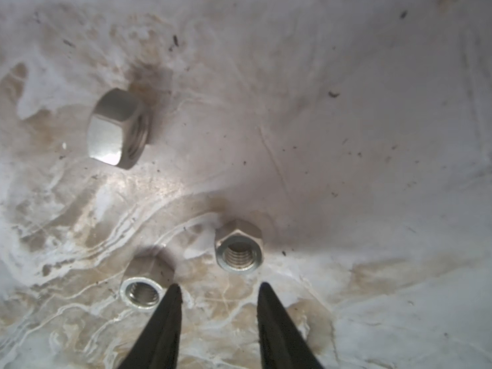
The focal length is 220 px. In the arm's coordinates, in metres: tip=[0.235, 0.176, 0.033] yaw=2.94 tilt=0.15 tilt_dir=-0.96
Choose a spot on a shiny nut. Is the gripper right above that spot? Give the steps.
Shiny nut: at (148, 276)
Going straight down, the gripper lands at: (220, 273)
Error right in the image ≈ -0.033 m
Error up in the image ≈ -0.002 m
Image right, in the arm's axes = (cos(yaw), sin(yaw)) = (cos(2.94), sin(2.94)) = (-0.980, 0.200)
Image up, in the arm's axes = (-sin(yaw), cos(yaw)) = (-0.200, -0.980)
Move = error right × image right + error up × image up = -0.033 × (-0.980, 0.200) + (-0.002) × (-0.200, -0.980) = (0.033, -0.005) m
Target = tip + move = (0.235, 0.176) + (0.033, -0.005) = (0.268, 0.171) m
Distance to move = √(0.033² + (-0.005)²) = 0.033 m
Lined up (within 0.02 m)? 0.033 ≥ 0.02, so no
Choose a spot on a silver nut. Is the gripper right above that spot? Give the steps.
Silver nut: at (239, 235)
Going straight down, the gripper lands at: (220, 273)
Error right in the image ≈ 0.008 m
Error up in the image ≈ 0.020 m
Image right, in the arm's axes = (cos(yaw), sin(yaw)) = (cos(2.94), sin(2.94)) = (-0.980, 0.200)
Image up, in the arm's axes = (-sin(yaw), cos(yaw)) = (-0.200, -0.980)
Move = error right × image right + error up × image up = 0.008 × (-0.980, 0.200) + 0.020 × (-0.200, -0.980) = (-0.012, -0.018) m
Target = tip + move = (0.235, 0.176) + (-0.012, -0.018) = (0.223, 0.158) m
Distance to move = √((-0.012)² + (-0.018)²) = 0.022 m
Lined up (within 0.02 m)? 0.022 ≥ 0.02, so no
